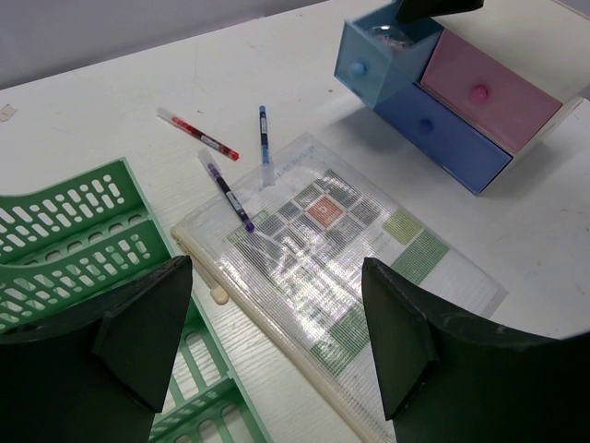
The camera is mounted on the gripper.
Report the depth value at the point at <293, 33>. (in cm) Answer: Roughly 63.9 cm from the viewpoint.
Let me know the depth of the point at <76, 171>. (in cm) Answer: The camera is 46.0 cm from the point at <76, 171>.
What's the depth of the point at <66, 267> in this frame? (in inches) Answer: It's about 12.6 in away.
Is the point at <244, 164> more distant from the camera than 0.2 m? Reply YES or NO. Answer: YES
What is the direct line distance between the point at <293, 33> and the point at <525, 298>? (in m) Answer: My estimate is 0.548 m.
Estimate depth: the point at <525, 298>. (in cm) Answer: 41.7 cm or so.
